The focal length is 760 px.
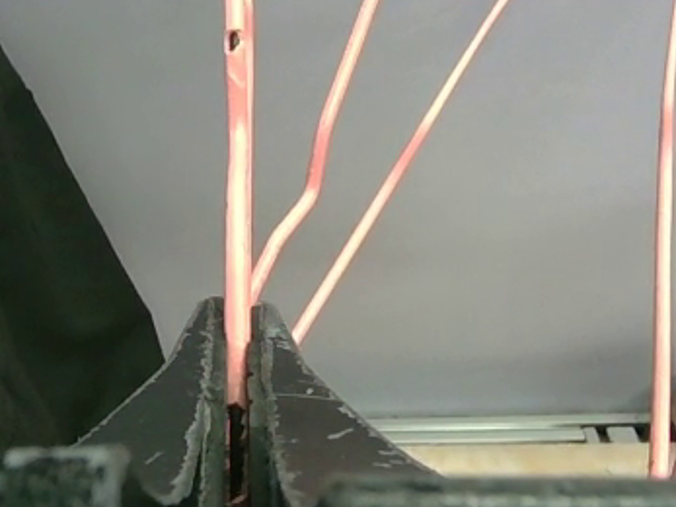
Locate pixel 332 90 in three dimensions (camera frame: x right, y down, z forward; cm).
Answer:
(-0.5, -10.5, 49.0)

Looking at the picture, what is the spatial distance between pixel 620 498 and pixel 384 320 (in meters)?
0.60

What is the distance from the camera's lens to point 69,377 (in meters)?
0.47

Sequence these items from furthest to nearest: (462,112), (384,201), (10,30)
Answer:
(384,201) > (462,112) > (10,30)

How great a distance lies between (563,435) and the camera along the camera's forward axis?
25.54 inches

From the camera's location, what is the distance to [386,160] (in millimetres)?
534

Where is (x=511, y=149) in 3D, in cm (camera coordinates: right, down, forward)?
(11.6, -7.1, 53.2)

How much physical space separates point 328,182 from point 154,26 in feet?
0.53

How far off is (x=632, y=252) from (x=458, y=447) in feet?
0.67

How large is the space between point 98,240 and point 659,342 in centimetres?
44.2

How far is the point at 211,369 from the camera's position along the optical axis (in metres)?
0.11

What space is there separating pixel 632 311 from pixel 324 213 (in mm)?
260

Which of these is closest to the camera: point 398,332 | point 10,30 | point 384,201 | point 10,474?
point 10,474

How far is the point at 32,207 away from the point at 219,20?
0.16 metres

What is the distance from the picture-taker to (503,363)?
665mm

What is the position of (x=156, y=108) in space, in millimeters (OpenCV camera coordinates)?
(-122, -98, 500)

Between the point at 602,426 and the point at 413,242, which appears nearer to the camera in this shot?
the point at 413,242

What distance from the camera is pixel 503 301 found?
2.037 feet

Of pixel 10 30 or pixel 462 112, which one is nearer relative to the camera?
pixel 10 30

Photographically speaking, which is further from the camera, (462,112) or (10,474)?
(462,112)

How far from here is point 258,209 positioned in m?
0.56

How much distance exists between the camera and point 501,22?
0.47 metres

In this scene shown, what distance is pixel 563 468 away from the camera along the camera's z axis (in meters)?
0.04
